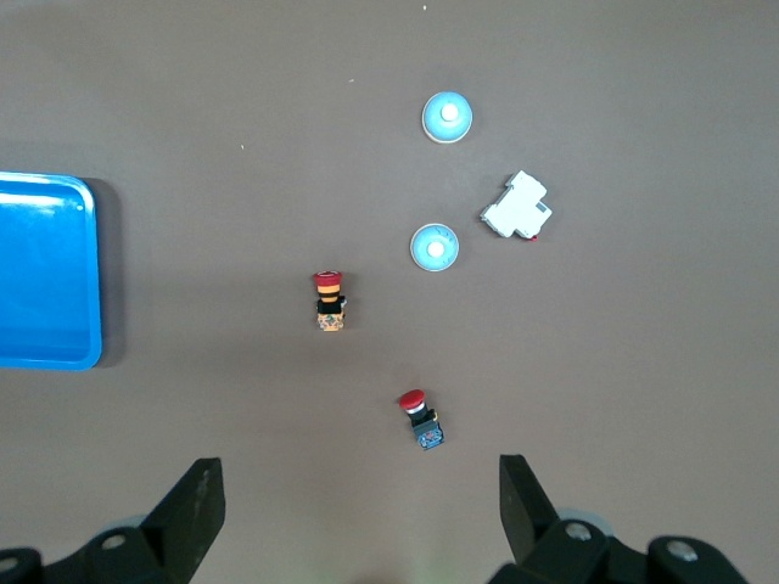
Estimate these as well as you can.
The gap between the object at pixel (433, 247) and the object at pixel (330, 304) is 9.6 centimeters.
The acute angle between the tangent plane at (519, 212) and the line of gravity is 89°.
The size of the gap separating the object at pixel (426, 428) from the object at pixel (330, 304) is 12.9 centimeters.
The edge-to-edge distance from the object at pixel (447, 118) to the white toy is 8.2 centimeters.
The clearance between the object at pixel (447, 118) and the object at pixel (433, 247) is 10.6 centimeters.
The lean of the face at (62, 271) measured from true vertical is 89°.
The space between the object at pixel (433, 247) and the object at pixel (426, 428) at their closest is 16.9 centimeters.
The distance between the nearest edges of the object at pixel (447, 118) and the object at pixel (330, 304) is 21.1 centimeters.
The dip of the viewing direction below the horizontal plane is 81°.
